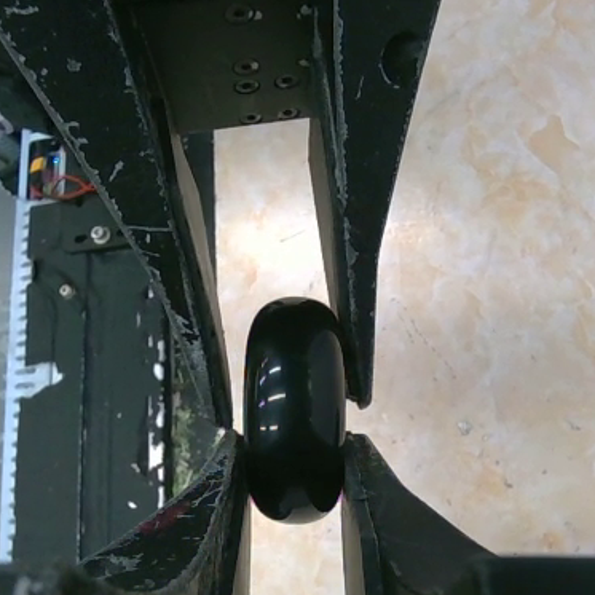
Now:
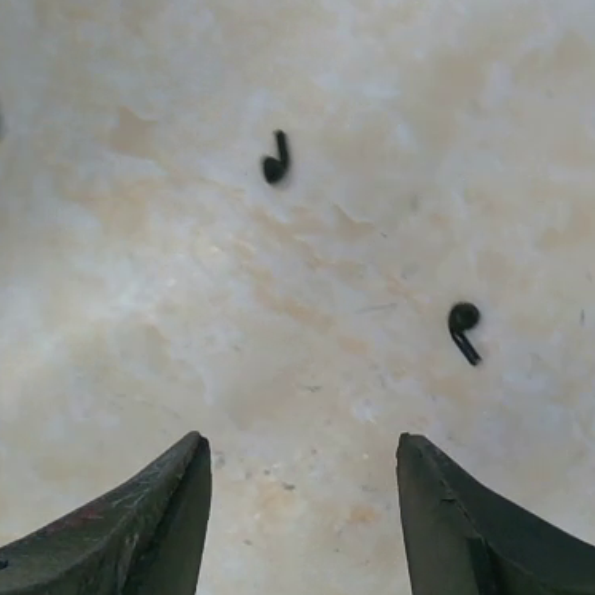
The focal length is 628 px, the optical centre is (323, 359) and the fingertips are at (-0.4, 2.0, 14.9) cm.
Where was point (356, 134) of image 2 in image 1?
out of view
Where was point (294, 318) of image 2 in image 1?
[594, 365]
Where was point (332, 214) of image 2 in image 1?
out of view
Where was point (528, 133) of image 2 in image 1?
out of view
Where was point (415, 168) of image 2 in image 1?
out of view
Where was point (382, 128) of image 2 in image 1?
out of view
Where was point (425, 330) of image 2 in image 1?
out of view
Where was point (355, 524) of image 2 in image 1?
[542, 544]
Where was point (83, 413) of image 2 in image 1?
[382, 326]
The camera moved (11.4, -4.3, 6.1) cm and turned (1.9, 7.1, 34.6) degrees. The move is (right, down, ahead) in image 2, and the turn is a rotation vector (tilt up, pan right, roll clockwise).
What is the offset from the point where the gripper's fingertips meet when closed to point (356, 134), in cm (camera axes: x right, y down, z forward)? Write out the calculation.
Same point in image 1: out of view, so can't triangulate
Depth: about 34.9 cm
Right of the camera = (x - centre x) * depth / focal length = (356 - 323) * 34.9 / 628 = 1.8 cm
Down from the camera = (y - centre y) * depth / focal length = (134 - 359) * 34.9 / 628 = -12.5 cm
Offset = (right, down, depth) - fingertips = (1.8, -12.5, 34.9) - (-0.4, 2.0, 14.9) = (2.2, -14.5, 20.0) cm
Between the fingers? no
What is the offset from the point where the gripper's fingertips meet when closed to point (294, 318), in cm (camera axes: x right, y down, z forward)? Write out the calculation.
Same point in image 1: (594, 365)
Lens distortion: small
Corrected for the turn = (594, 365) rotated by (-1.9, -7.1, -34.6) degrees = (474, 258)
Parallax in x = 474 - 294 = 180 px
Pixels from centre = 474 - 323 = 151 px
Depth = (focal length * move right - pixels from centre * move ahead) / parallax = (628 * 11.4 - 151 * 6.1) / 180 = (7159.2 - 921.1) / 180 = 6238.1 / 180 = 34.7 cm
Right of the camera = (x - centre x) * depth / focal length = (294 - 323) * 34.7 / 628 = -1.6 cm
Down from the camera = (y - centre y) * depth / focal length = (318 - 359) * 34.7 / 628 = -2.3 cm
Offset = (right, down, depth) - fingertips = (-1.6, -2.3, 34.7) - (-0.4, 2.0, 14.9) = (-1.2, -4.3, 19.8) cm
Between the fingers? no
